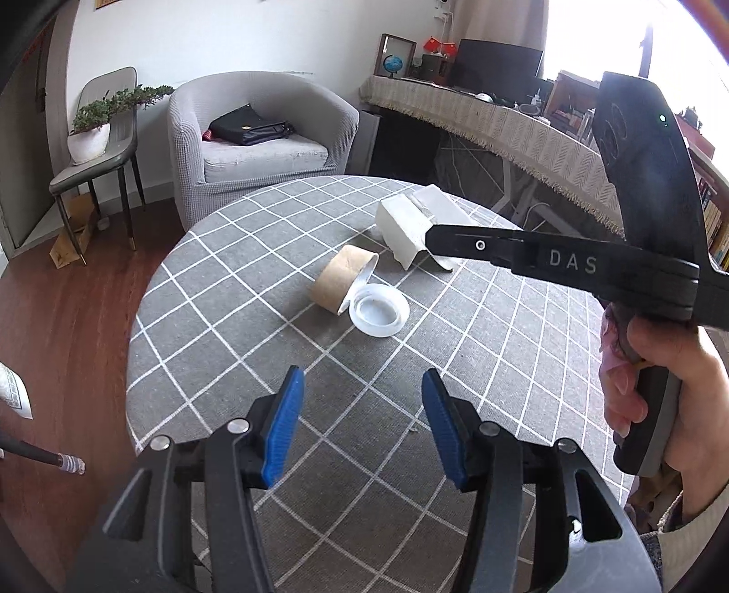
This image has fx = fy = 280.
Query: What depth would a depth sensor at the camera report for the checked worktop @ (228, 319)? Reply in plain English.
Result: The distance between the lens and the checked worktop @ (228, 319) is 16.7 centimetres.
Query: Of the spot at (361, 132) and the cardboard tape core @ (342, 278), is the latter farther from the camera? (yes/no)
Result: no
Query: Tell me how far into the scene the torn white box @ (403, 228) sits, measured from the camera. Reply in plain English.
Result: From where the picture was taken, the torn white box @ (403, 228) is about 22.8 centimetres away.
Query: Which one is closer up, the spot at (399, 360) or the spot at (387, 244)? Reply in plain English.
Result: Of the spot at (399, 360) and the spot at (387, 244), the one in front from the camera's view is the spot at (399, 360).
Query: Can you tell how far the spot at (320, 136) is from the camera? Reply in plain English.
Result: Along the camera's viewing axis, the spot at (320, 136) is 98.3 centimetres out.
